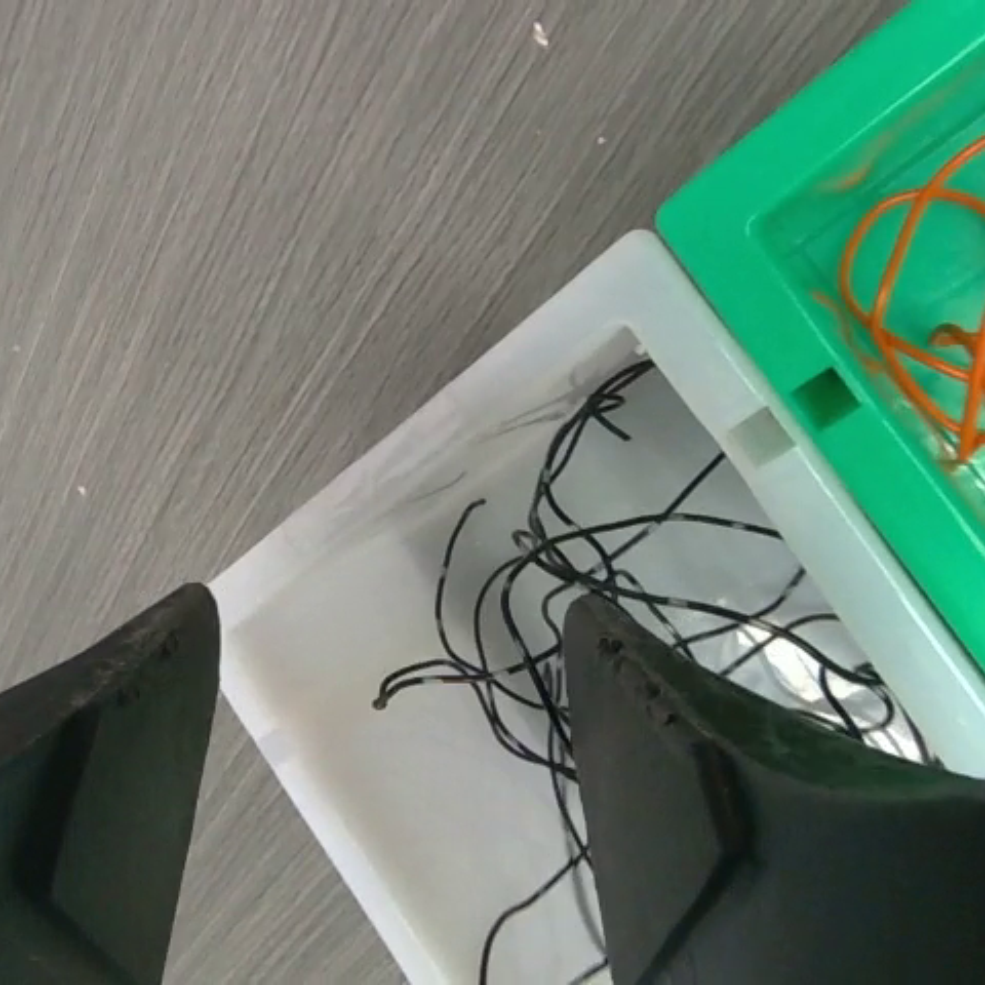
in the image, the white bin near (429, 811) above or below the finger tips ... below
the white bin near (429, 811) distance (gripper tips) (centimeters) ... 7
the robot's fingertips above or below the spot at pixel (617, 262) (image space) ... below
